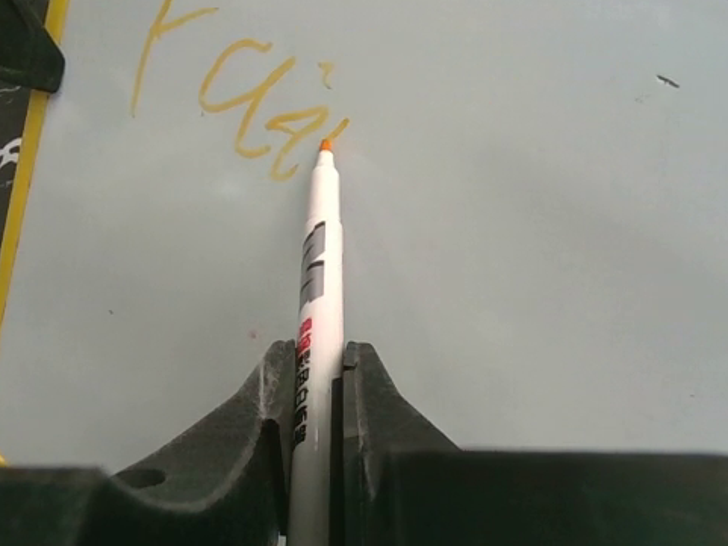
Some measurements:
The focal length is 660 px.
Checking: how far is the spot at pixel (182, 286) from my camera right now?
roughly 22.0 centimetres
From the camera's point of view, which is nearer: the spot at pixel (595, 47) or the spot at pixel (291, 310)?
the spot at pixel (595, 47)
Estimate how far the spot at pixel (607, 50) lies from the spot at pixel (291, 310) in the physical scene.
roughly 11.5 centimetres
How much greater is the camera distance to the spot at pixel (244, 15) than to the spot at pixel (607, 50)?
roughly 3.1 centimetres
